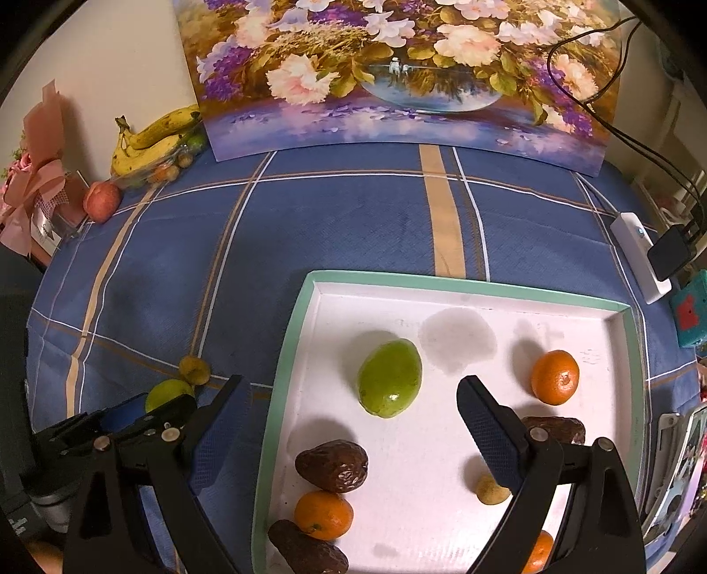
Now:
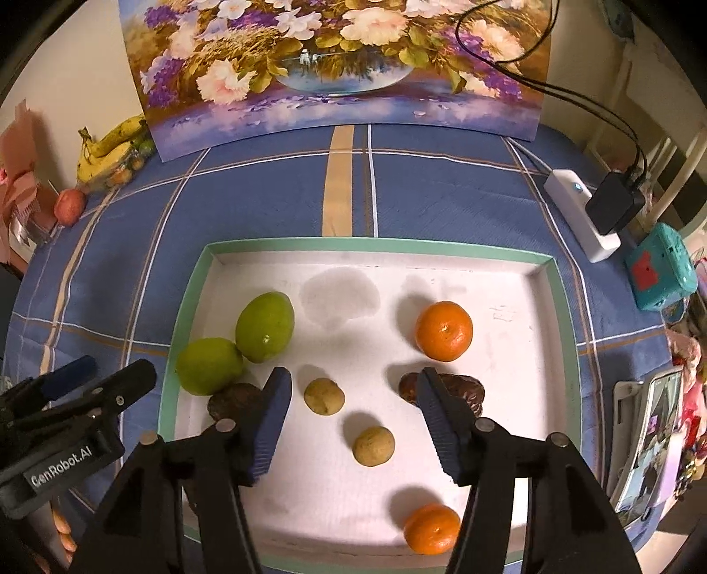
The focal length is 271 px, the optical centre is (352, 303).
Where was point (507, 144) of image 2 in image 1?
[577, 181]
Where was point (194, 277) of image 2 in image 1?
[295, 310]
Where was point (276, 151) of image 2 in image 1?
[360, 165]
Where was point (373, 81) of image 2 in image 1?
[462, 103]
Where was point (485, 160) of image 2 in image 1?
[563, 198]
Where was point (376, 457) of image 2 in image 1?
[500, 496]
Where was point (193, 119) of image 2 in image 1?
[258, 117]
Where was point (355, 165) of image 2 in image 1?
[455, 194]
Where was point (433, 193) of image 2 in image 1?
[529, 232]
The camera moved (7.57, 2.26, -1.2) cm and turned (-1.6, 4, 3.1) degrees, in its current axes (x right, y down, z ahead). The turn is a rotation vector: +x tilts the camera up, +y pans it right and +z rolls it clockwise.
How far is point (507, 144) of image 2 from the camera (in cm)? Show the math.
Same point in image 1: (577, 181)
Lens distortion: too large to triangulate
Depth by eye ≈ 28.5 cm
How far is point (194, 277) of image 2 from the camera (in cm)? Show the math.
Same point in image 1: (295, 310)
Lens distortion: too large to triangulate
Depth by eye ≈ 19.0 cm
